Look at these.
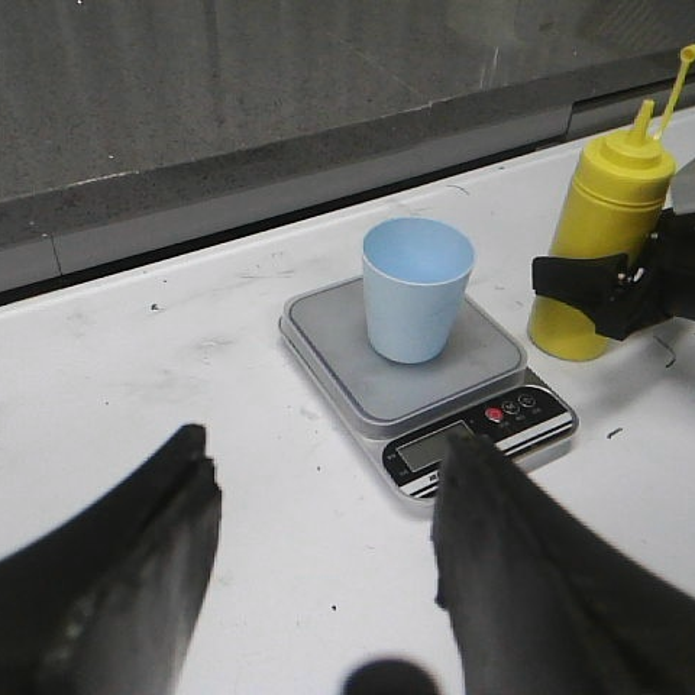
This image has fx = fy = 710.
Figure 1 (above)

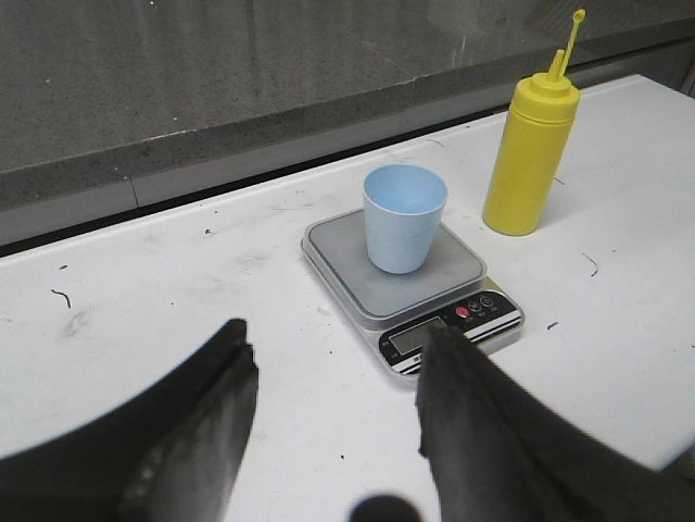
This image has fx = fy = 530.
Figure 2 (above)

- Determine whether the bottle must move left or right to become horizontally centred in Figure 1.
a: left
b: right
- a
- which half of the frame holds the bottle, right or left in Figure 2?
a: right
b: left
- a
